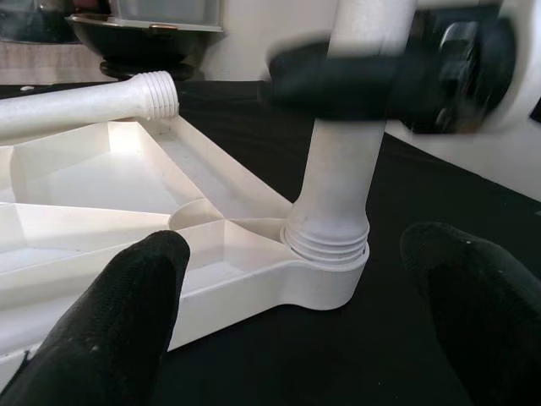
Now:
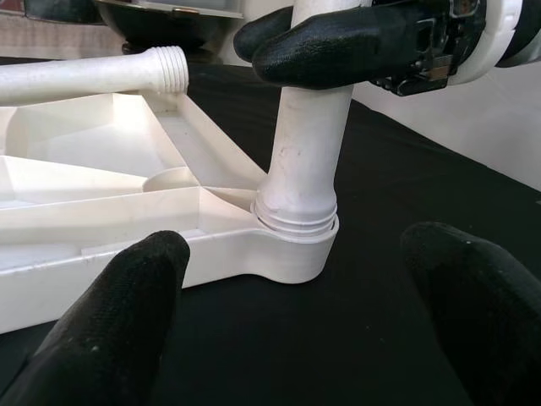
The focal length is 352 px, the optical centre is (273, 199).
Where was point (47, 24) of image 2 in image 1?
[21, 46]
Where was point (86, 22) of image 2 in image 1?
[61, 42]
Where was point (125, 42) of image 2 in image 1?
[103, 61]
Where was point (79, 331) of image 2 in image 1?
on the gripper
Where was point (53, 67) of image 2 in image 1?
[41, 100]
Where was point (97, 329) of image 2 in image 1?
on the gripper
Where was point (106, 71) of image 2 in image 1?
[96, 100]
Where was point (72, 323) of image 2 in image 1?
on the gripper
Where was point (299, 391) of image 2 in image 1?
out of view
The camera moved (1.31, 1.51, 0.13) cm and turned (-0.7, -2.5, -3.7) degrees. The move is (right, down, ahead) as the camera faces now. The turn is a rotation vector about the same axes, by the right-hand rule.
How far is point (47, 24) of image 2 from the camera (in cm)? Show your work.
Same point in image 1: (21, 46)
Lens distortion: small
Without the rotation = (21, 46) rotated by (0.7, 2.5, 3.7) degrees = (52, 30)
Parallax in y = 30 - 24 = 6 px, too small to triangulate
Depth ≈ 93.9 cm
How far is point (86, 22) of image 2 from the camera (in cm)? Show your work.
Same point in image 1: (61, 42)
Lens distortion: small
Without the rotation = (61, 42) rotated by (0.7, 2.5, 3.7) degrees = (91, 28)
Parallax in y = 28 - 22 = 6 px, too small to triangulate
Depth ≈ 97.2 cm
